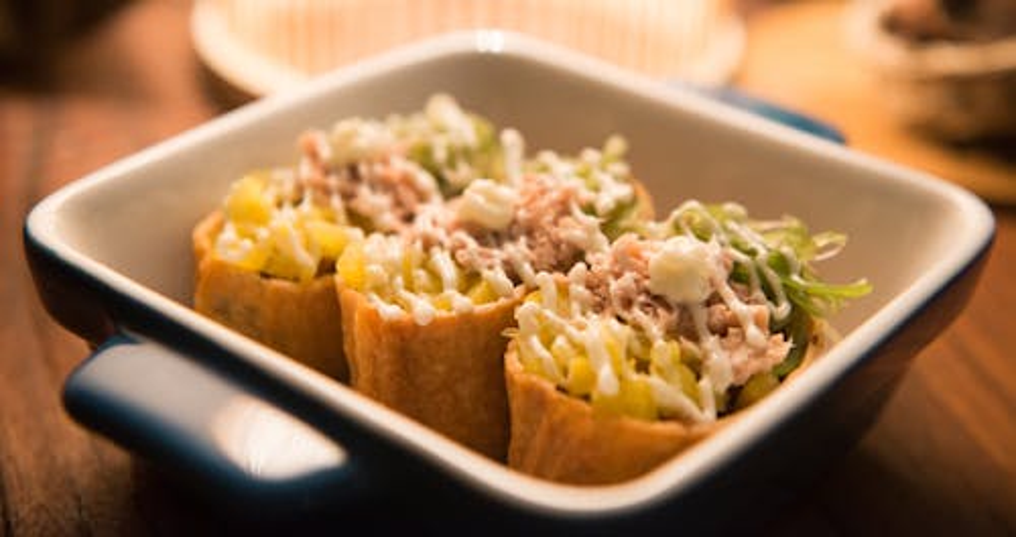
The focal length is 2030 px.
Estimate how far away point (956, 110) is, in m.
0.645
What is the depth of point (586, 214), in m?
0.455
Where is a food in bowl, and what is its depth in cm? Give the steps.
Pixel: (519, 291)
Edges: (202, 230), (823, 346)
Size in the image = √((823 − 202)² + (346 − 230)²) = 632 px
Real size ≈ 13.6 cm
Distance from the camera = focal length × real size ÷ size in the image = 2030 × 13.6 ÷ 632 = 43.7 cm
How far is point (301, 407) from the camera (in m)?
0.369
